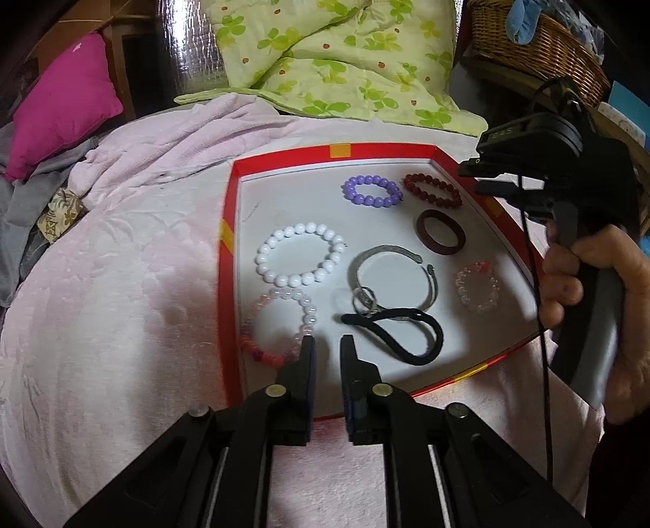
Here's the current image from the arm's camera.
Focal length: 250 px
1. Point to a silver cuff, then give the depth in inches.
(394, 276), 7.1in
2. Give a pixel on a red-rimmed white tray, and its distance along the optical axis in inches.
(284, 156), 10.2in
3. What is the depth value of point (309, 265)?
Roughly 7.3in.
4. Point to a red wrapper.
I can't answer that: there isn't a red wrapper in the photo.
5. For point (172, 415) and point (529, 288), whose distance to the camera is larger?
That's point (529, 288).
